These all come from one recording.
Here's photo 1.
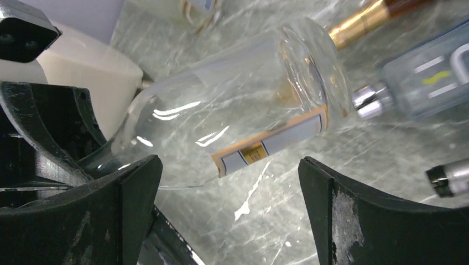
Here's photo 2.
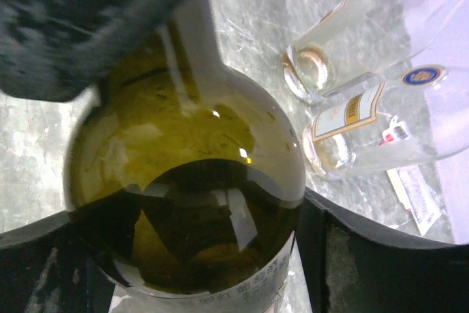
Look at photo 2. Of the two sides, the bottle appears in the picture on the right.
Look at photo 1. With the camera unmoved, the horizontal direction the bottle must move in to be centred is left.
